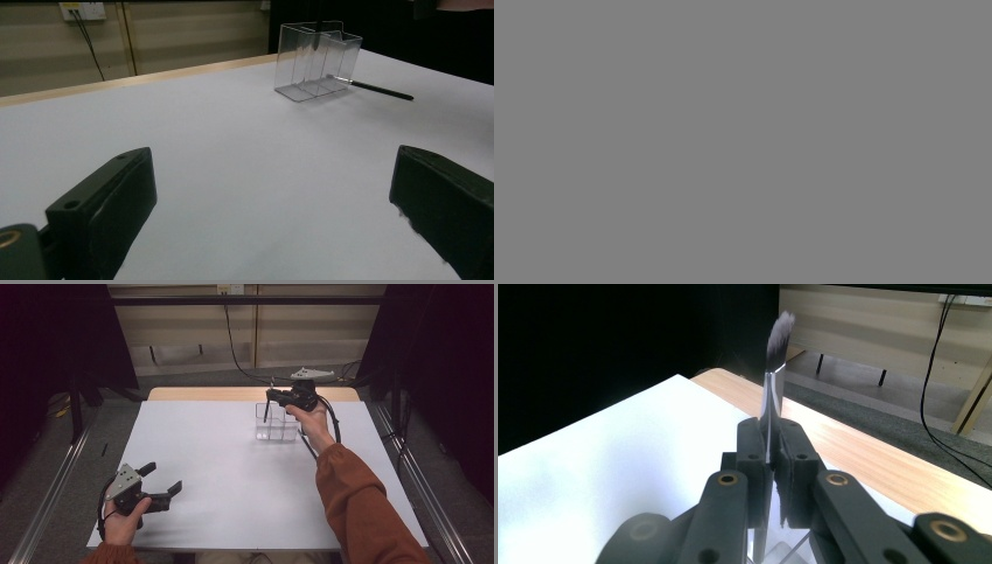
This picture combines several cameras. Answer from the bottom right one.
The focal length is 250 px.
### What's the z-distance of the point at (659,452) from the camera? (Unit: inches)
14.4

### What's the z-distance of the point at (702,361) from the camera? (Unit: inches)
39.8

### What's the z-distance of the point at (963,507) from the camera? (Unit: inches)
10.8

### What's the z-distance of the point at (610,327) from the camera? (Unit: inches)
28.6

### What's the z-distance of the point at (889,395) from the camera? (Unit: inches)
59.5

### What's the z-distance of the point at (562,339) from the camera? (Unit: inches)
25.9

